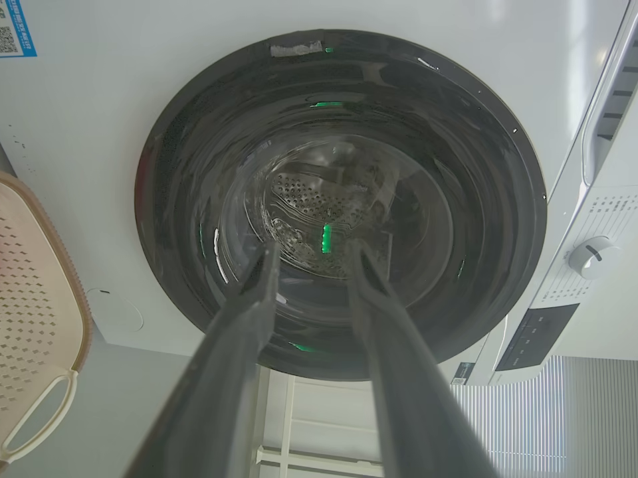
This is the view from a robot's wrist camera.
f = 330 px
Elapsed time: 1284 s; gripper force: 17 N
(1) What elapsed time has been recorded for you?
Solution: 1284 s
(2) Checking: how far is pixel (436, 252) from my camera right now in millimetres?
Solution: 437
(3) how far away is the basket at (21, 312) from the camera in this shot
Use millimetres.
Solution: 450
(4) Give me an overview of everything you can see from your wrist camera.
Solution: My two gripper fingers point towards the round, dark-rimmed glass door of a white front-loading washing machine, with green reflections on the glass. A beige perforated basket with a handle is at the left edge, and the machine's control panel with a white knob is on the right. The view is turned sideways, and a white rack and a ridged pale surface are visible along the bottom.
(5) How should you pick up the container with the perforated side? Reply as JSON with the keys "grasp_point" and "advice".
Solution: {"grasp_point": "the loop handle or the rim", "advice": "Close the gripper firmly on the handle or rim, lift slowly and keep it level so nothing inside spills out."}
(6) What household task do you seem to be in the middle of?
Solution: Probably doing laundry
